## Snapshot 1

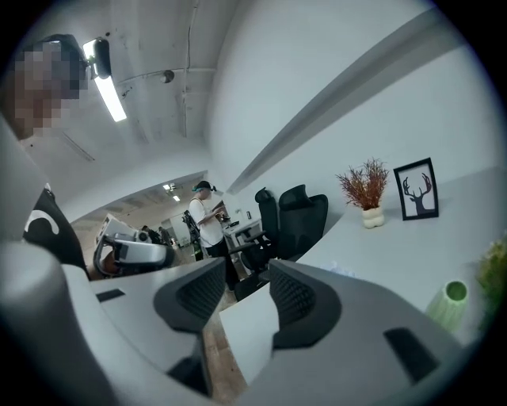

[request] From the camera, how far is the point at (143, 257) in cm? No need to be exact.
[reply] About 11 cm
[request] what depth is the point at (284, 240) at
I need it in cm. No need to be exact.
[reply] About 101 cm
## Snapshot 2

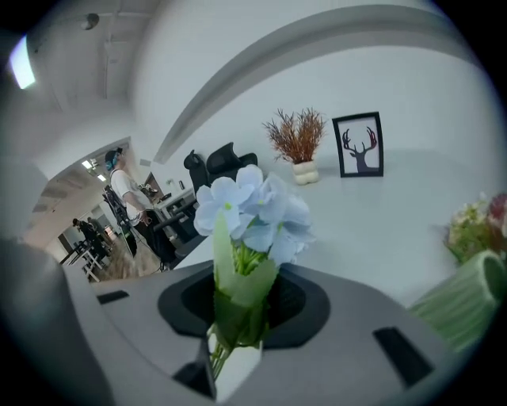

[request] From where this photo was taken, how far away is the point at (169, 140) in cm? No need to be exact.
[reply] About 132 cm
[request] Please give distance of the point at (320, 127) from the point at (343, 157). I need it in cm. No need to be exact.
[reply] About 13 cm
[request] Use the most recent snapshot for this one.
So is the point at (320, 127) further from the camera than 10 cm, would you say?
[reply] Yes
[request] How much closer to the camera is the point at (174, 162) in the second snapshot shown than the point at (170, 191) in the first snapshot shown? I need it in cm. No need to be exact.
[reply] 219 cm
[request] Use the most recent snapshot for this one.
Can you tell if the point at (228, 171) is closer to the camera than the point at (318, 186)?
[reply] No
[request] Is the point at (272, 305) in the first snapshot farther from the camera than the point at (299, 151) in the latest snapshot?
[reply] No
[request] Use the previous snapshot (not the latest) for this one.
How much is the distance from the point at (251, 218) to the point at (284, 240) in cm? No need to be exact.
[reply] About 129 cm
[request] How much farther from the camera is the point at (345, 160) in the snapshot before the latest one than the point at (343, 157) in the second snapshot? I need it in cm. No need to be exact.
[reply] 33 cm
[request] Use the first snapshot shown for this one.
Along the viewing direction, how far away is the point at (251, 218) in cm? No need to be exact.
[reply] About 227 cm
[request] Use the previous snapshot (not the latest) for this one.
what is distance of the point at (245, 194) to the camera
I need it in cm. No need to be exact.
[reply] About 216 cm
